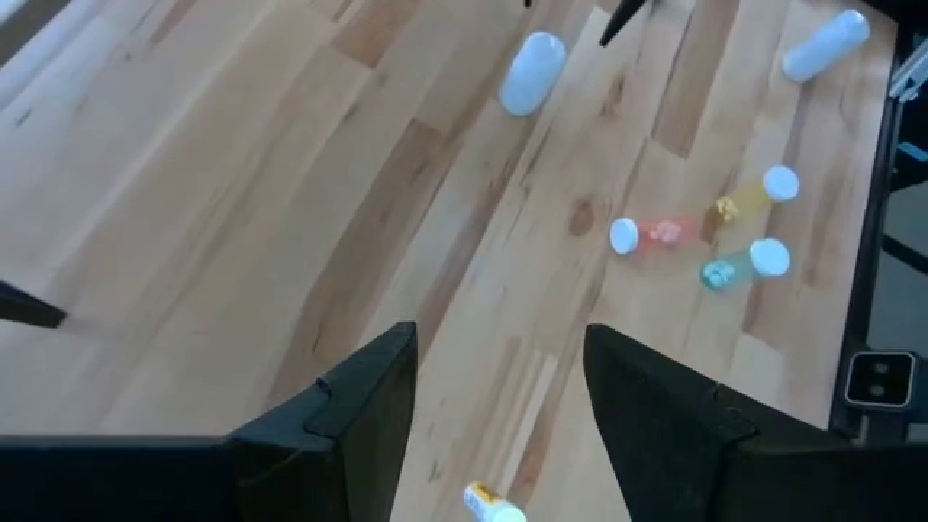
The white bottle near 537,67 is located 27.6 cm from the end effector's fingertips.
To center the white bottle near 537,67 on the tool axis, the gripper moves 3.8 cm right and 7.4 cm up.
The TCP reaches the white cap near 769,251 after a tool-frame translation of 20.1 cm right, 4.7 cm down and 21.4 cm forward.
